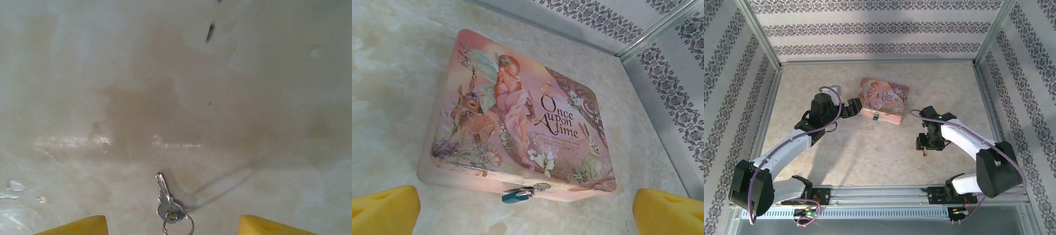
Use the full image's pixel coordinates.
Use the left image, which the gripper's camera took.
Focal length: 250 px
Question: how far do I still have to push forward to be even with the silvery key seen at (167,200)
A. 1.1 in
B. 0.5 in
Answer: A

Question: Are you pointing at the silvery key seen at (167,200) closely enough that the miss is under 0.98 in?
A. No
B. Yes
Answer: B

